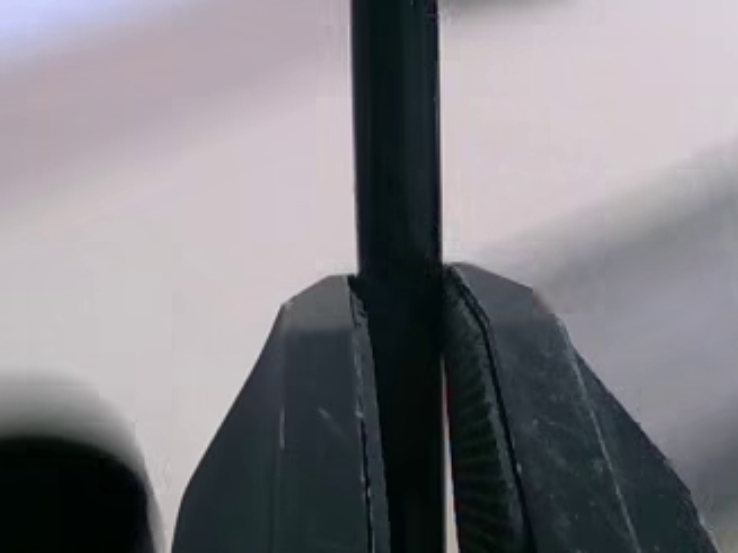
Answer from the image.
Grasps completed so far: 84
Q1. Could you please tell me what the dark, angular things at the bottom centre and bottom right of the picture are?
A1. They appear to be the two jaws of a gripper.

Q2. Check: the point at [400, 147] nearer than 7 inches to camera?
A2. Yes

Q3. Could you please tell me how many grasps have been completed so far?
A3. 84 grasps

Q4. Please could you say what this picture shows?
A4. It is a close-up of a gripper holding a slim, dark, upright rod-like object against a pale, blurred background.

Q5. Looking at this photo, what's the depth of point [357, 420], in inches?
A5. 3

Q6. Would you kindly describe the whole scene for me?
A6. Two dark, angular gripper jaws are closed around a slim, black, rod-like object that extends up out of the top of the frame. The background is a blurry mix of pale pinkish and grey tones, and a rounded black shape sits out of focus in the lower left corner.

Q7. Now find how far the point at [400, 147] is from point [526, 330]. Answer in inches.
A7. 1

